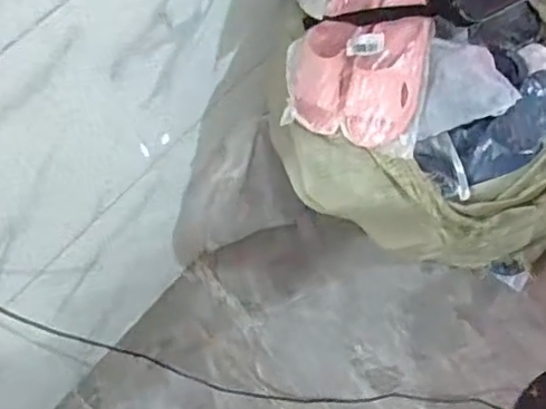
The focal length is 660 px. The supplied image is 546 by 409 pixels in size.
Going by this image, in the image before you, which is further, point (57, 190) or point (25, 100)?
point (57, 190)

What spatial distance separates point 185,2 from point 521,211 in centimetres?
66.5

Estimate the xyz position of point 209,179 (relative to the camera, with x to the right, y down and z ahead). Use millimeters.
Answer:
(-129, -51, 1442)

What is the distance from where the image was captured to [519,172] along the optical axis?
1.060 meters

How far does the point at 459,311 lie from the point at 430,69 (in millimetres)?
624

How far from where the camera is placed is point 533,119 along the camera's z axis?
3.432 ft

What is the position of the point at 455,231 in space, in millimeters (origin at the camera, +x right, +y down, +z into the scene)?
(309, 45, 1075)

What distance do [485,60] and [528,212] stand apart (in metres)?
0.274

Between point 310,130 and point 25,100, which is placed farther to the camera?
point 310,130

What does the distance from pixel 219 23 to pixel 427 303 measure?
73.7 centimetres

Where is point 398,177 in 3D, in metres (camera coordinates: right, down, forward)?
(0.204, -0.043, 1.040)

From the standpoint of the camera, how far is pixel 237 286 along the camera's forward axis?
1.512 metres

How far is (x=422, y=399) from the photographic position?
1.351 meters

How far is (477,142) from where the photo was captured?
1072 mm

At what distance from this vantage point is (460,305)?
1426mm

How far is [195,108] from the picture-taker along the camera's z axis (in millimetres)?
1267

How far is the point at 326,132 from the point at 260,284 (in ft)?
1.775

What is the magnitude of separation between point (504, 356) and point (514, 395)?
87mm

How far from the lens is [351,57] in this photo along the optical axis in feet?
3.370

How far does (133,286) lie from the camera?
142.2 cm
